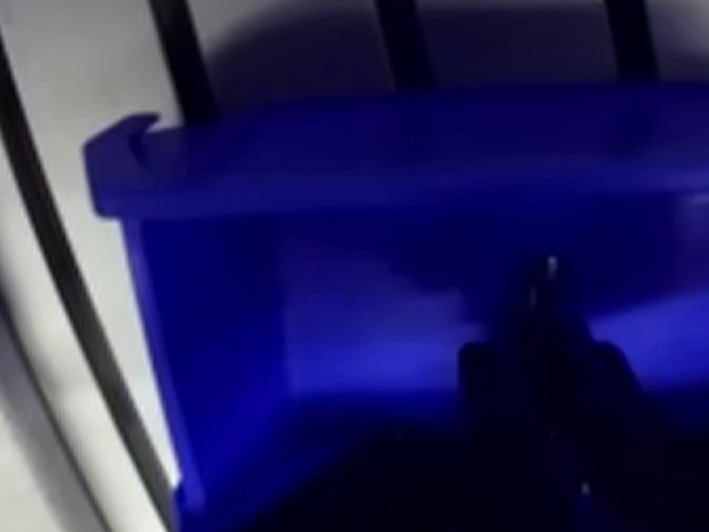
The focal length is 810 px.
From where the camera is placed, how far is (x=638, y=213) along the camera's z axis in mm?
177

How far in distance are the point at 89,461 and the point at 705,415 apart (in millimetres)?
175

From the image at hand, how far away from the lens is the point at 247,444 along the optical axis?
0.194m

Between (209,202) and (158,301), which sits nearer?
(209,202)

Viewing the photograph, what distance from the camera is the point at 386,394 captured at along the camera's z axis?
205 mm

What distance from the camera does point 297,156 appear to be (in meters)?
0.126

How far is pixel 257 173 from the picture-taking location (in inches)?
4.61

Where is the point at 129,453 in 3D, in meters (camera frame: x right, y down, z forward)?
(-0.066, 0.055, 0.226)

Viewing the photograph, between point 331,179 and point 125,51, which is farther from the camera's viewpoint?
point 125,51

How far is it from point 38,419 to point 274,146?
0.134m

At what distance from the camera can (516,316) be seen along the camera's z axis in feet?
0.632

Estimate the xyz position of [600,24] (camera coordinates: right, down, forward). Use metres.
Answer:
(0.054, -0.054, 0.168)

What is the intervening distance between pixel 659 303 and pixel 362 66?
90 mm

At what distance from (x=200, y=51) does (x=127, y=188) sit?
77 mm

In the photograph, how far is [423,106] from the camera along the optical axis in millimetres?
159

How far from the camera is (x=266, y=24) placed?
175mm

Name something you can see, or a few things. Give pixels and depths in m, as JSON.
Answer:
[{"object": "blue bin", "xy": [558, 162], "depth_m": 0.108}]

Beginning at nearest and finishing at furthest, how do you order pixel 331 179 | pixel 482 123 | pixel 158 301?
pixel 331 179 < pixel 482 123 < pixel 158 301
